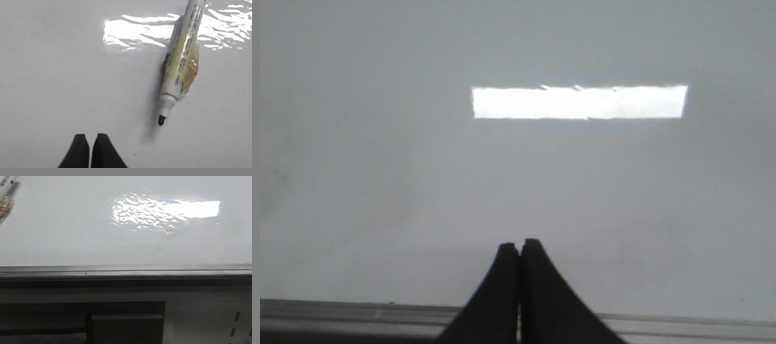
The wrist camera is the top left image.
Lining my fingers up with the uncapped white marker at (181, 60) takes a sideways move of 81 mm to the right.
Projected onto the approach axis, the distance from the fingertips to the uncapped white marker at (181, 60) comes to 139 mm.
